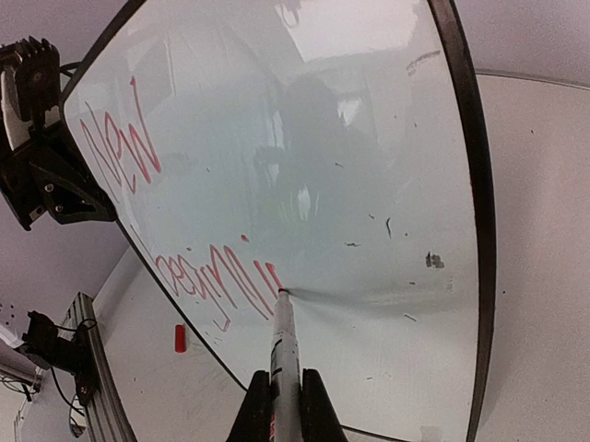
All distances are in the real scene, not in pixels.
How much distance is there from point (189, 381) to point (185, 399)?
0.024m

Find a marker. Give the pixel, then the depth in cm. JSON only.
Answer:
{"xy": [284, 341], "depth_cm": 10.9}

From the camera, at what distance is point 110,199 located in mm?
185

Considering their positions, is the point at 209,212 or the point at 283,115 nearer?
the point at 283,115

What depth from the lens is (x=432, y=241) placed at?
0.303ft

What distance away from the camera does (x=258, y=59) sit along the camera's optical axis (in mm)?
83

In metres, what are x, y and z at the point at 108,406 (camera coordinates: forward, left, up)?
(0.403, 0.296, -0.304)

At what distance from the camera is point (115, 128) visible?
13.7 centimetres

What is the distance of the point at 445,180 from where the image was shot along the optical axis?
0.079 m

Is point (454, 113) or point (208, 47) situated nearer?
point (454, 113)

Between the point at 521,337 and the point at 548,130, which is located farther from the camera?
the point at 548,130

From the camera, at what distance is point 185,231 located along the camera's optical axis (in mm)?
157

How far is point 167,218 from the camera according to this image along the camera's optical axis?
0.520 ft

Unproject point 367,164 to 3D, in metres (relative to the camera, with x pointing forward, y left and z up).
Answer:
(0.088, -0.023, 0.017)

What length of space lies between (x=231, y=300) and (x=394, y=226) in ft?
0.368

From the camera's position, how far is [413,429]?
0.567 feet

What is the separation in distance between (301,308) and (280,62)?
0.351ft

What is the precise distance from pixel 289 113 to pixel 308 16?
0.098 feet
